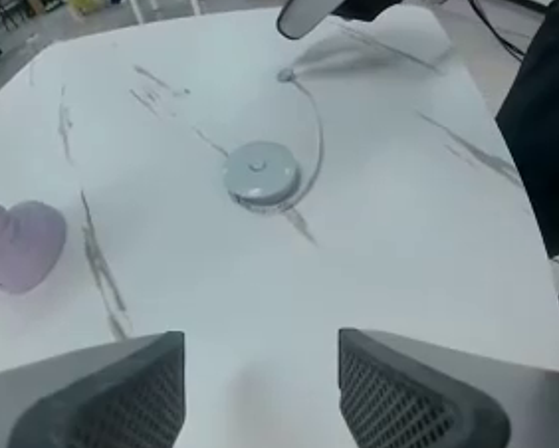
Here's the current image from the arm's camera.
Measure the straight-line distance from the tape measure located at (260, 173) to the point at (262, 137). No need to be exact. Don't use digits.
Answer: four centimetres
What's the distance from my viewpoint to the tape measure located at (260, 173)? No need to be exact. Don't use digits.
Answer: twenty-one centimetres
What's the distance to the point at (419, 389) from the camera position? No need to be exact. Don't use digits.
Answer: seven centimetres
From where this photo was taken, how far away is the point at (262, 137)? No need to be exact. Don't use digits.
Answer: twenty-three centimetres
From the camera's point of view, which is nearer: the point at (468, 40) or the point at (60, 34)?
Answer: the point at (468, 40)
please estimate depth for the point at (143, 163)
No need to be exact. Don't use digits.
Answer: twenty-three centimetres
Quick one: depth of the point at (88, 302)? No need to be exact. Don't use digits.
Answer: seventeen centimetres
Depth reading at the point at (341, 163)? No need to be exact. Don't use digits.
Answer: twenty-one centimetres
